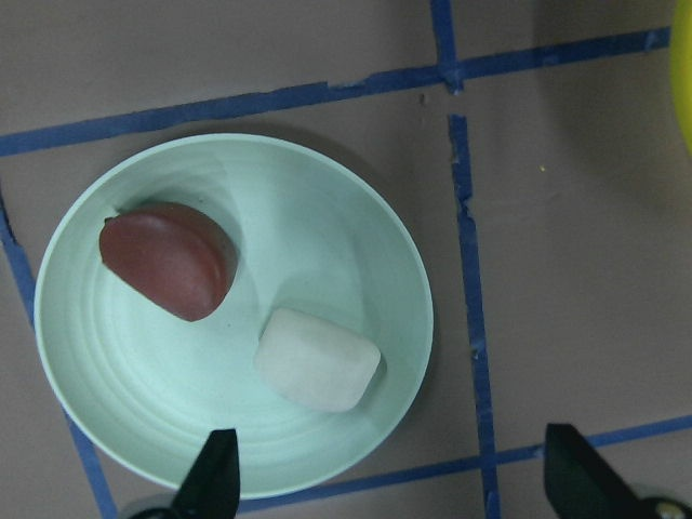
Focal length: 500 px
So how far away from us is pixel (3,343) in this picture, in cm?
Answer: The z-distance from the camera to pixel (3,343) is 27.7 cm.
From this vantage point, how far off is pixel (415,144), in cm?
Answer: The range from the camera to pixel (415,144) is 26.3 cm.
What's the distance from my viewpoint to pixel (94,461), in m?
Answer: Measured from the camera, pixel (94,461) is 0.302 m away.
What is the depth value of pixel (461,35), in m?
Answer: In this image, the depth of pixel (461,35) is roughly 0.250 m.
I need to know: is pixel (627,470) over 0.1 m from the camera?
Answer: yes
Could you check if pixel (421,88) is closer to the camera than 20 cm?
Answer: no
